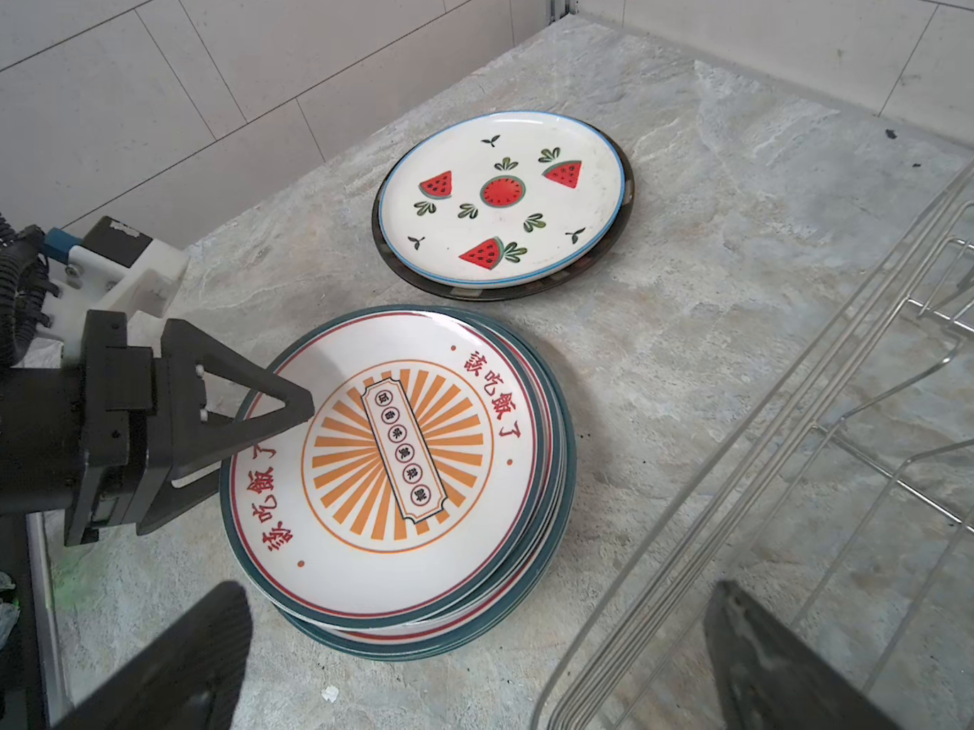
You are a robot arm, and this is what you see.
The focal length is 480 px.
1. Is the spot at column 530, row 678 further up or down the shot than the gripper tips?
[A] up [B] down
[B] down
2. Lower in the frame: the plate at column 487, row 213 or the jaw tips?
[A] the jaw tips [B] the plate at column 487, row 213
[A] the jaw tips
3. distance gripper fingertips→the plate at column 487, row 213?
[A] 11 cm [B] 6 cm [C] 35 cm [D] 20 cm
[C] 35 cm
